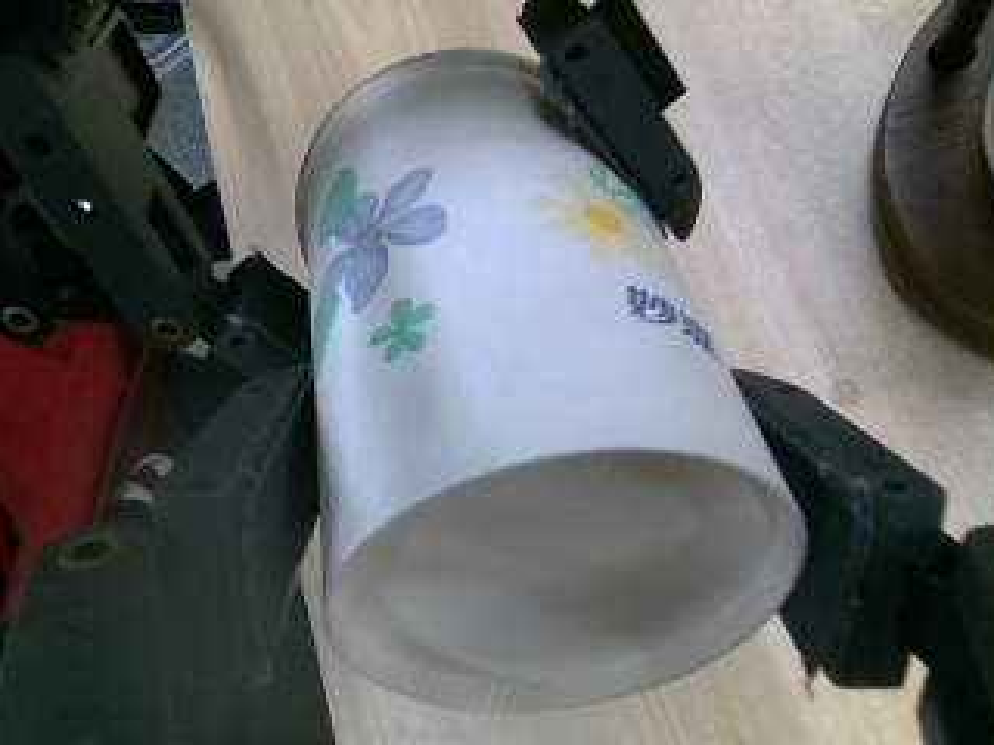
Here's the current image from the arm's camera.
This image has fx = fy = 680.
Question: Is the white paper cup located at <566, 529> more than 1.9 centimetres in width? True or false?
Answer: True.

